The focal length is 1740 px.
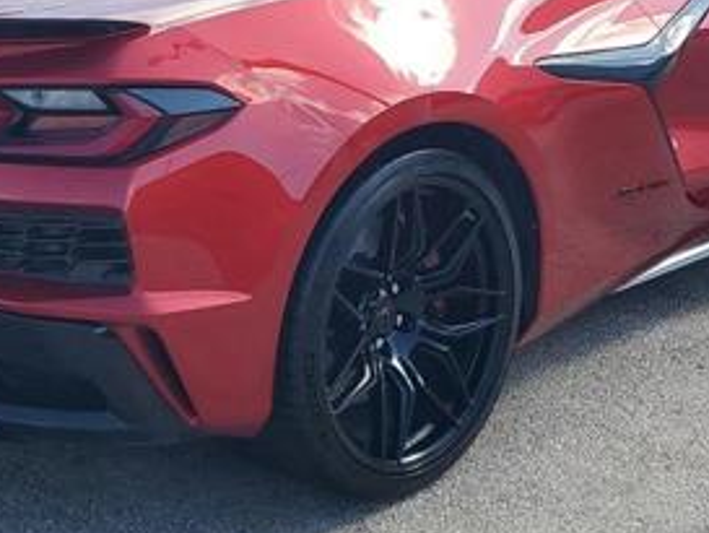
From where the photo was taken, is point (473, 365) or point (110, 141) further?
point (473, 365)

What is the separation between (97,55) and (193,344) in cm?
55

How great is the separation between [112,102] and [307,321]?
0.57m

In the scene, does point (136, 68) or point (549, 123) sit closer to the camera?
point (136, 68)

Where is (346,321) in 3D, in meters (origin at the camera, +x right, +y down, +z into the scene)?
(-0.02, 0.11, 3.51)

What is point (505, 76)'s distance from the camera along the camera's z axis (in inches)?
145

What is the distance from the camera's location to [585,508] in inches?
145

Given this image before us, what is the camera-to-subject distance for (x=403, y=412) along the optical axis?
3.63 metres

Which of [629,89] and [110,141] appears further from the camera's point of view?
[629,89]

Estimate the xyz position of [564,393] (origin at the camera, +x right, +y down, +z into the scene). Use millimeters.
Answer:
(512, 308, 4279)

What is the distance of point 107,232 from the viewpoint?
304cm

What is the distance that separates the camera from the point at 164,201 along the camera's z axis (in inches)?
120

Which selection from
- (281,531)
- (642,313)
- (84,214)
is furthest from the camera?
(642,313)

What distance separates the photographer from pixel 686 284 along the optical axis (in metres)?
5.02

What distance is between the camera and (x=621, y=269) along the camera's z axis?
4.19m

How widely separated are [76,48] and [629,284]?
1.75m

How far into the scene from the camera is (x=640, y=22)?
13.5ft

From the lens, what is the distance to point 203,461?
12.8ft

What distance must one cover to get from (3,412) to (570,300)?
1.45 meters

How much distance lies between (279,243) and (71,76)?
0.49 meters

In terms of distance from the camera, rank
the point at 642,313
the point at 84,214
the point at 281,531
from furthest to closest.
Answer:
the point at 642,313, the point at 281,531, the point at 84,214

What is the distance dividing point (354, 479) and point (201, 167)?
81 cm

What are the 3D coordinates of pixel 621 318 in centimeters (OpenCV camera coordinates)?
(73, 14, 477)
